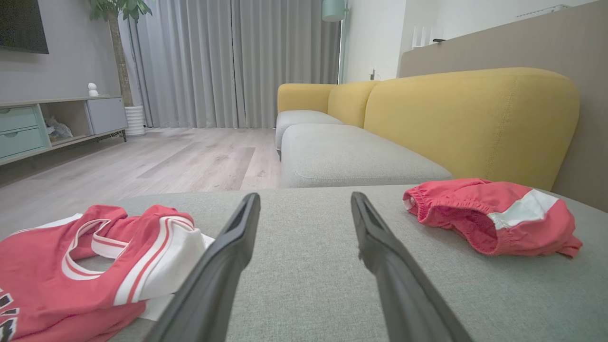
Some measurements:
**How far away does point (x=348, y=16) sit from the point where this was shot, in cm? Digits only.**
303.0

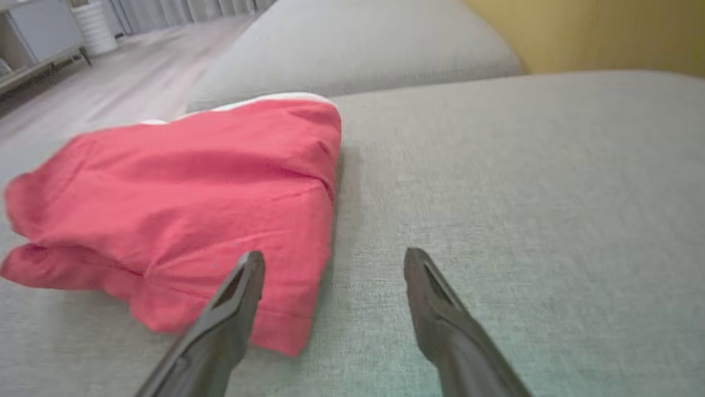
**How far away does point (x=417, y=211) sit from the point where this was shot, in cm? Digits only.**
20.5

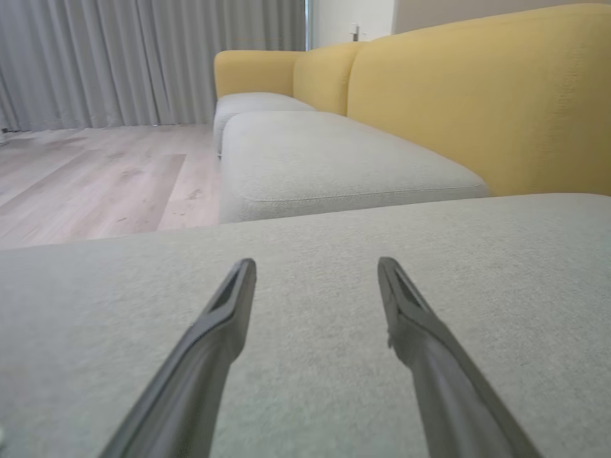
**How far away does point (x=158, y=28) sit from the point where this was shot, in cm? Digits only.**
293.5

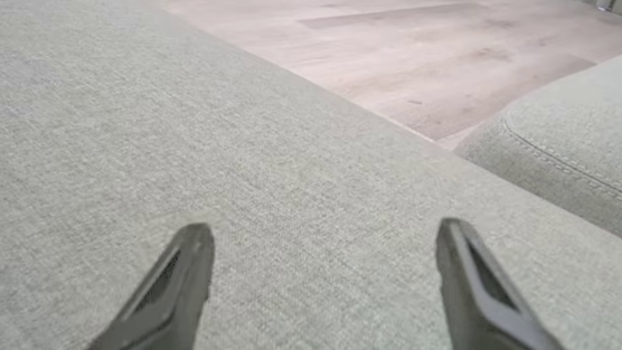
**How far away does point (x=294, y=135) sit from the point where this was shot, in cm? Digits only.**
24.3

